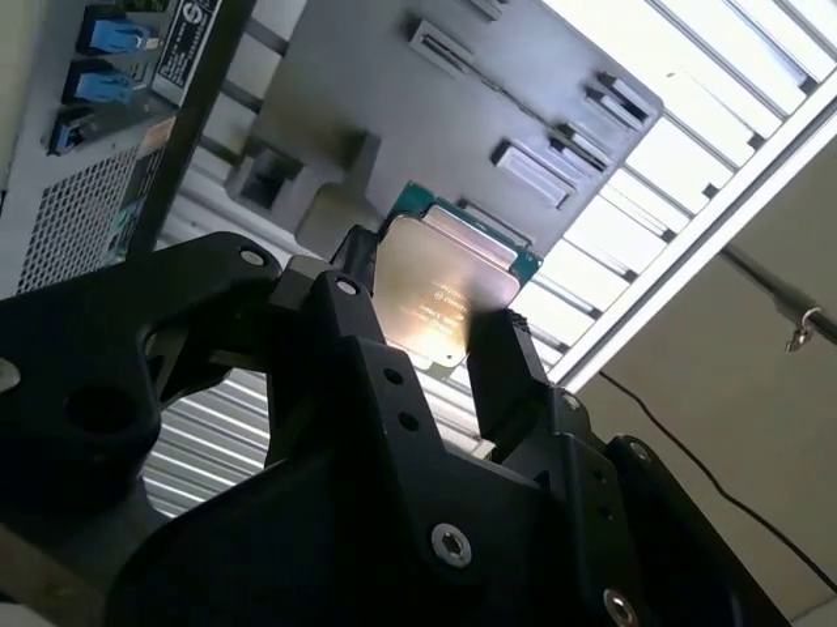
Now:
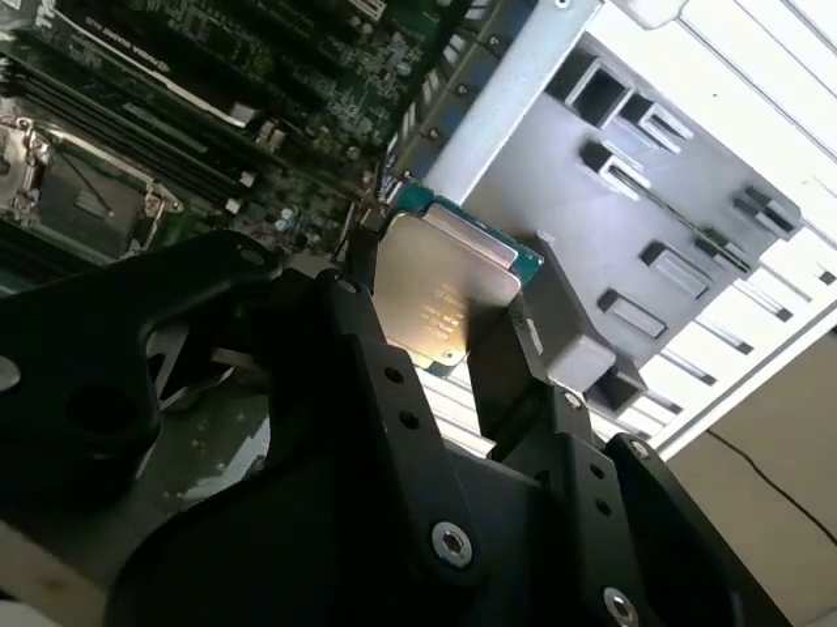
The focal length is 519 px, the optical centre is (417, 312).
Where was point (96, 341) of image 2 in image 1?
on the gripper
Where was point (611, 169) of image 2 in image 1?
[425, 39]
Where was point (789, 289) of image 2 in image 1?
[667, 203]
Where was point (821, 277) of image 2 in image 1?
[705, 191]
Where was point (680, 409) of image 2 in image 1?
[568, 348]
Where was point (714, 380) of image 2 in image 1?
[601, 313]
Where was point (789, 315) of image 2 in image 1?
[673, 236]
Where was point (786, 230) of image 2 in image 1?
[640, 119]
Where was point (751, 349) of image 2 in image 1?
[636, 276]
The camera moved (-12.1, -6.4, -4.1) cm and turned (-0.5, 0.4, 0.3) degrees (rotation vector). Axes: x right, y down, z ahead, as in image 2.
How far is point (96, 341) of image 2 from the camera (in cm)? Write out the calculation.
Same point in image 1: it moves with the camera, so can't triangulate
Depth by eye ≈ 6.9 cm
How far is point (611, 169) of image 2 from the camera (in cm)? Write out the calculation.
Same point in image 1: (425, 39)
Lens distortion: small
With the camera's turn undone = (425, 39) rotated by (0.5, -0.4, -0.3) degrees = (420, 33)
Parallax in x = 420 - 611 = -191 px
Pixels from centre = 420 - 417 = 3 px
Depth = (focal length × move right - pixels from centre × move ahead) / parallax = (519 × (-12.1) - 3 × (-4.1)) / (-191) = (-6279.9 - (-12.3)) / (-191) = -6267.6 / (-191) = 32.8 cm
